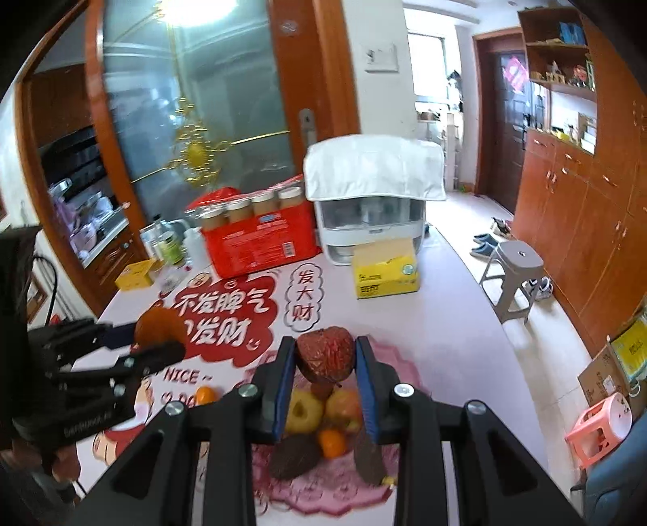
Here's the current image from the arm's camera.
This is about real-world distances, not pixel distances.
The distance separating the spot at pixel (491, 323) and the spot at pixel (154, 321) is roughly 536 millimetres.
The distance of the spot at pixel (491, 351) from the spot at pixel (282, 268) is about 527 millimetres.
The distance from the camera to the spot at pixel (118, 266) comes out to 1300 millimetres.
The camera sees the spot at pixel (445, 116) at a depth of 2210 millimetres.
